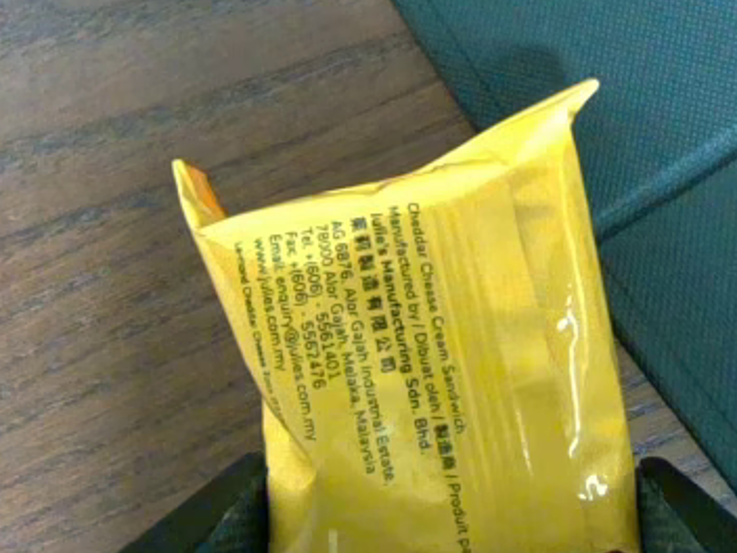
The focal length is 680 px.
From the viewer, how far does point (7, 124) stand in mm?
118

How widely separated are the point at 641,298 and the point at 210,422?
2.78 inches

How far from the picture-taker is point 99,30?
0.384ft

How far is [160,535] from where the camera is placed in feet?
0.237

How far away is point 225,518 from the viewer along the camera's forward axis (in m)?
0.079

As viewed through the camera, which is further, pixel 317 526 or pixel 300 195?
pixel 300 195

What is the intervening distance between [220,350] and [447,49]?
0.060 meters

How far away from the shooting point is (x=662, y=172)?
0.103 meters

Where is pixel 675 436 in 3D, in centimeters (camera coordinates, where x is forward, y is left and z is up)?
(10.2, -4.8, -2.5)

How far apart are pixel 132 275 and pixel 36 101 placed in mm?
33

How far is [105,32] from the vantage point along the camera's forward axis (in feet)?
0.383

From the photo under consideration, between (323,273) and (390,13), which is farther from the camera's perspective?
(390,13)

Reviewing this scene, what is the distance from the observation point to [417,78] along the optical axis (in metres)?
0.110

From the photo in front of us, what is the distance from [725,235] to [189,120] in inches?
3.48

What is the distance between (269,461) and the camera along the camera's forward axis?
3.36 inches

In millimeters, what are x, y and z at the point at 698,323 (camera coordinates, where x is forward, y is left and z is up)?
(102, -52, -7)

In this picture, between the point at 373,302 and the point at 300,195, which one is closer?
the point at 373,302

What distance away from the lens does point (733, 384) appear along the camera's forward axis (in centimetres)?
10.0

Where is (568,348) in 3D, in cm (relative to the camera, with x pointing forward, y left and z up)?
(8.1, -2.4, -0.9)

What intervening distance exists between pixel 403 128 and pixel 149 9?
0.154 ft
